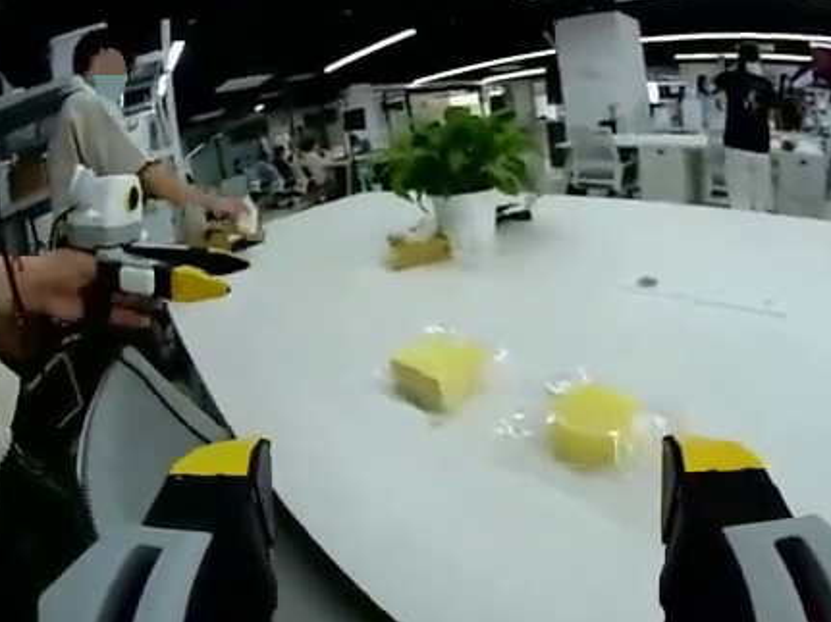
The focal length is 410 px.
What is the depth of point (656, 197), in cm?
304.1
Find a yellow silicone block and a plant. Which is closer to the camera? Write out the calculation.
Yellow silicone block: pixel (438, 368), depth ≈ 42.8 cm
Plant: pixel (465, 155), depth ≈ 85.1 cm
Comparison: 42.8 < 85.1
Closer to the camera: yellow silicone block
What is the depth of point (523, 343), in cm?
52.8
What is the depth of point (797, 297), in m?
0.49
